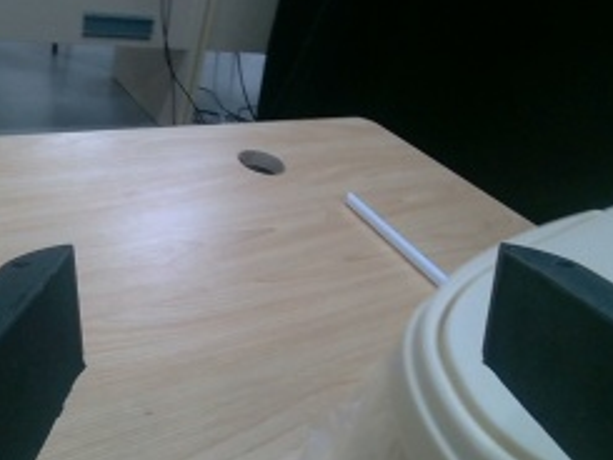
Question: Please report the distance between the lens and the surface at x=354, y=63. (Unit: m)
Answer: 1.55 m.

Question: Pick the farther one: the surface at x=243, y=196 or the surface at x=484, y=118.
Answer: The surface at x=484, y=118.

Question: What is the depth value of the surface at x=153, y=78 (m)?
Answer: 1.81 m.

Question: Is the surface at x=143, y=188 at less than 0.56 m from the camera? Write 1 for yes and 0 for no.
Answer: 1

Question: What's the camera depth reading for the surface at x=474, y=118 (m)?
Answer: 1.36 m.

